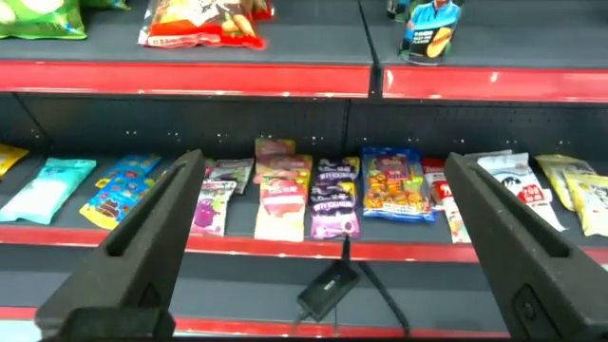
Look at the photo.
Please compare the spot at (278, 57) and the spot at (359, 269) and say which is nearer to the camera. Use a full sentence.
The spot at (278, 57) and the spot at (359, 269) differ in depth, and the closer of them is the spot at (278, 57).
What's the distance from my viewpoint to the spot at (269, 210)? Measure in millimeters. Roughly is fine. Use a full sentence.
The spot at (269, 210) is at a depth of 707 mm.
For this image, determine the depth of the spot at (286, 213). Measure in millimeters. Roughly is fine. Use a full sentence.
The spot at (286, 213) lies at roughly 702 mm from the camera.
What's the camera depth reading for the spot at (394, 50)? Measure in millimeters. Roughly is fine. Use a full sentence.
The spot at (394, 50) has a depth from the camera of 422 mm.
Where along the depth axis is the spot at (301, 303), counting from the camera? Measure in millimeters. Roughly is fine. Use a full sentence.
Seen from the camera, the spot at (301, 303) lies at a depth of 928 mm.
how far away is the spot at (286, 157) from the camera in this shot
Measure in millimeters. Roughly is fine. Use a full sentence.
In camera coordinates, the spot at (286, 157) has a depth of 837 mm.
